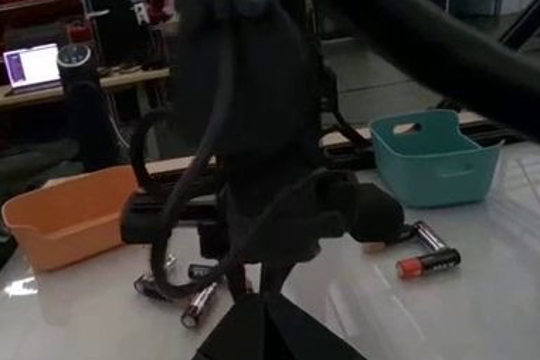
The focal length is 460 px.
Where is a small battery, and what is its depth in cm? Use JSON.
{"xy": [415, 267], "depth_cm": 36.2}
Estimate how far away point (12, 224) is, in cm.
48.9
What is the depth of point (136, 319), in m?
0.381
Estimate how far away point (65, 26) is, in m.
3.063
